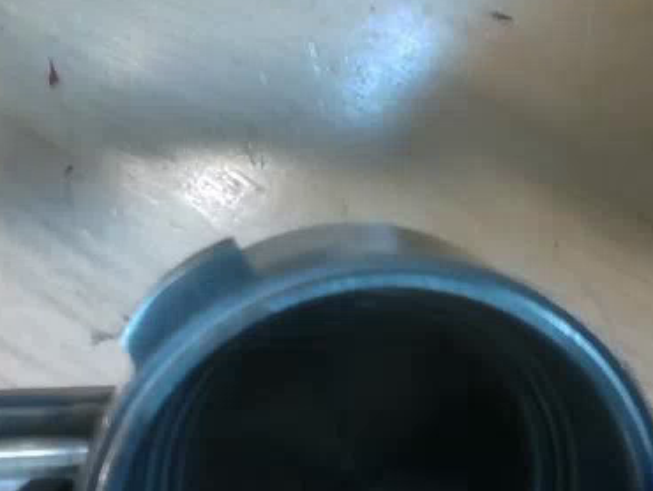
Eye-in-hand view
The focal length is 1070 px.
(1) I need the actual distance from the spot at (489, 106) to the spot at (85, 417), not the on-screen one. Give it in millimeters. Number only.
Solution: 135
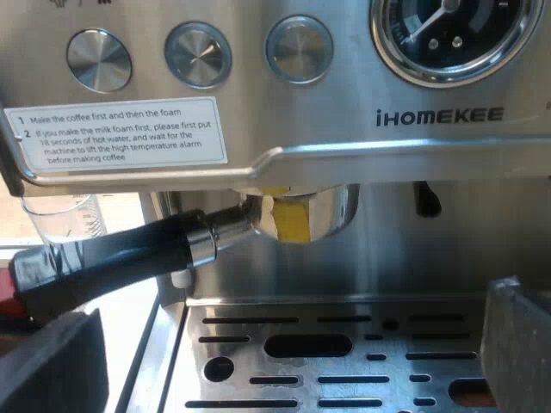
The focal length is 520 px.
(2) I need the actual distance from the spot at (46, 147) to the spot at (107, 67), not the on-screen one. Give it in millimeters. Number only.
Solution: 40
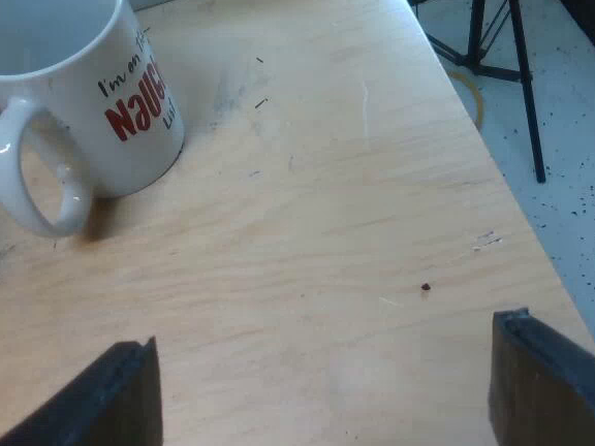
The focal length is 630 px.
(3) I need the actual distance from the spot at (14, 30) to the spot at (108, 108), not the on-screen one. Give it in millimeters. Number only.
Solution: 73
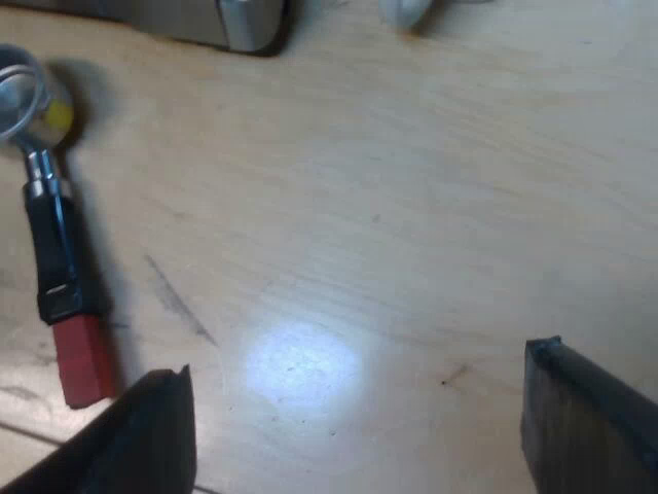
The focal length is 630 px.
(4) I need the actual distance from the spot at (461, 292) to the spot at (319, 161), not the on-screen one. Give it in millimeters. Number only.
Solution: 108
